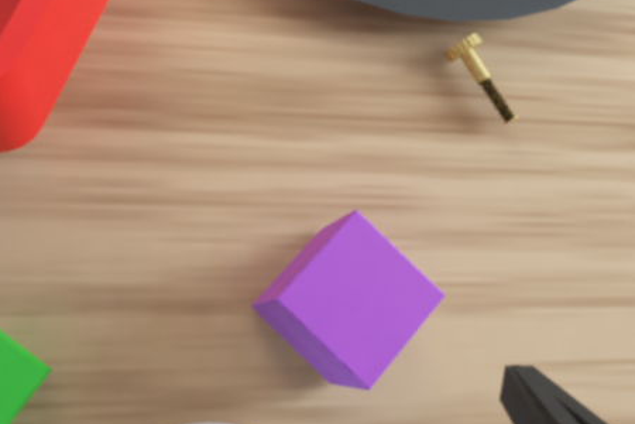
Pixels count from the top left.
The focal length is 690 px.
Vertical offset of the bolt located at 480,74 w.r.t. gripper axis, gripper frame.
Up 2.2 centimeters.

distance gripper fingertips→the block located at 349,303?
Roughly 10.0 centimeters.

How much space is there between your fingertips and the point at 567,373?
Roughly 19.5 centimeters.

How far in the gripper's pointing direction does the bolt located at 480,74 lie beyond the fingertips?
Roughly 17.3 centimeters.

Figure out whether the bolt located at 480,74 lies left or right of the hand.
Right.

